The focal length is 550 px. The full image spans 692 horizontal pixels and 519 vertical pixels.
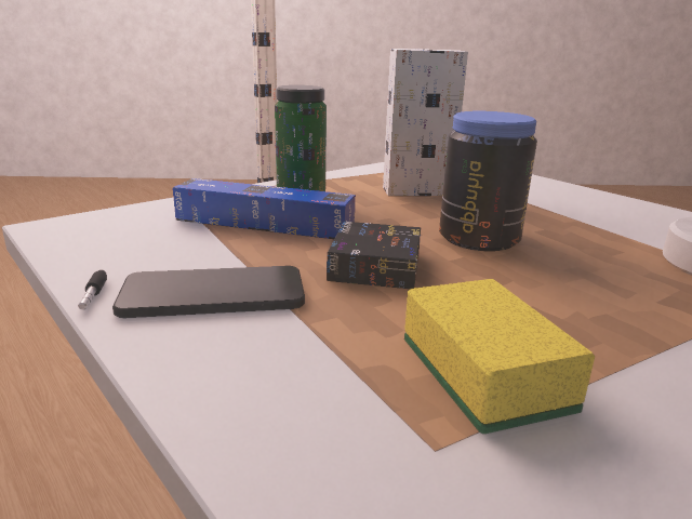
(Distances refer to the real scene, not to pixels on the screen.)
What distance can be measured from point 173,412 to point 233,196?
0.311 meters

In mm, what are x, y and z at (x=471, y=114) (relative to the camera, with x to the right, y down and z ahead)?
(125, -144, 544)

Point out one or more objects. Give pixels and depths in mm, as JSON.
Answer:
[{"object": "box", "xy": [421, 118], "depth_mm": 685}, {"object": "jar", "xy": [301, 137], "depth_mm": 625}, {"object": "plug", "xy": [93, 288], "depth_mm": 433}]

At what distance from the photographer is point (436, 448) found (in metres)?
0.288

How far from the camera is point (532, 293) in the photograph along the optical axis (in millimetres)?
462

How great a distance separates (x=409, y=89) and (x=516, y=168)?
0.706 feet

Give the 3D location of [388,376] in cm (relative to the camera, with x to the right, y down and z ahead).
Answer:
(2.7, 7.4, 34.6)

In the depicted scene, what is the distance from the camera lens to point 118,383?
1.094ft

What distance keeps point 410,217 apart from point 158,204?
30.3 centimetres

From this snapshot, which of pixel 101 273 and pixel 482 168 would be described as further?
pixel 482 168

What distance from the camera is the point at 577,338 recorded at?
39.5 cm

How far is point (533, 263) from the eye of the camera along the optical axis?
524 mm

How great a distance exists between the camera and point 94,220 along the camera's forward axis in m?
0.606

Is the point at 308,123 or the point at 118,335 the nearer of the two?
the point at 118,335

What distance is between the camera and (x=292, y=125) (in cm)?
62.0

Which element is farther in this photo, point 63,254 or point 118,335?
point 63,254

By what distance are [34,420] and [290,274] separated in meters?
1.318

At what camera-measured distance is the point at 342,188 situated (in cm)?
74.9
